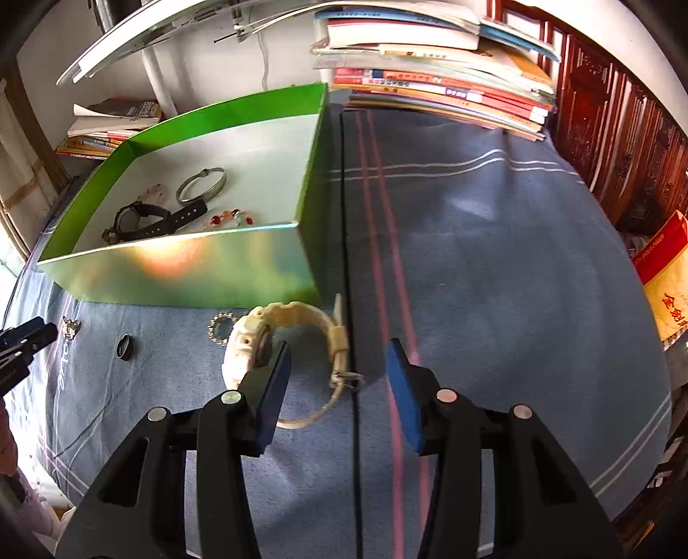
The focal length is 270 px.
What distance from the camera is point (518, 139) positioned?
25.9 cm

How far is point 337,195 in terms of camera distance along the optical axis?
215 mm

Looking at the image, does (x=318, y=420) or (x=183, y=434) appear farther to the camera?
(x=318, y=420)

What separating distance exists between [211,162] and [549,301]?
0.365 metres

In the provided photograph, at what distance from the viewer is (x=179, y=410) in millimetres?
131

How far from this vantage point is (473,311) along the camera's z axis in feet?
0.495

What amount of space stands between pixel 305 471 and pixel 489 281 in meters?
0.163

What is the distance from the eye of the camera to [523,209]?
0.193 metres

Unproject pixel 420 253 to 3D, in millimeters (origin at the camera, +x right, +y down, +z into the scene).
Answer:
(56, -18, 177)

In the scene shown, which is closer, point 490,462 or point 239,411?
point 239,411

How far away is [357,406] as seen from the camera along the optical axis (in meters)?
0.129

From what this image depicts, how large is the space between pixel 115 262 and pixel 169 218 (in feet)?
0.317

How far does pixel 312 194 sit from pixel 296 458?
0.451ft

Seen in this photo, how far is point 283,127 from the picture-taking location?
0.246 meters

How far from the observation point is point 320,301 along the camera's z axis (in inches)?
6.06

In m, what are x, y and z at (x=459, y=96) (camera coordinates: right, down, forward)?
(0.155, -0.239, 0.259)

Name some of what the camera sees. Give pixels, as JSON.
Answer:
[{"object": "black watch", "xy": [142, 222]}, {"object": "cream watch", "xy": [293, 357]}, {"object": "dark wooden cabinet", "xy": [619, 142]}, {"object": "red bead bracelet", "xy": [228, 219]}, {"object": "silver bangle", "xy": [202, 185]}, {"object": "silver brooch", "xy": [70, 328]}]

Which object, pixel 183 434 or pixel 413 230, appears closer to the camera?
pixel 183 434
